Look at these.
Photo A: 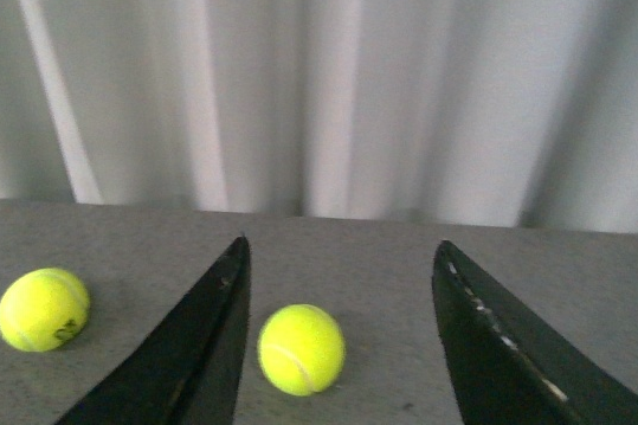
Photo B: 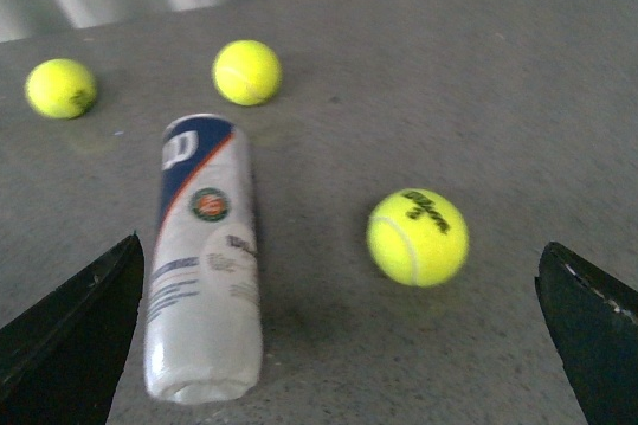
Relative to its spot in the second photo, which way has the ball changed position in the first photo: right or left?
Left.
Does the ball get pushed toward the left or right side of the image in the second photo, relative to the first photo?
Right.
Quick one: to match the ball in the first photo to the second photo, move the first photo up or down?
Up.
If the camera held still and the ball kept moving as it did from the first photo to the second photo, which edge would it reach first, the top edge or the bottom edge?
The top edge.
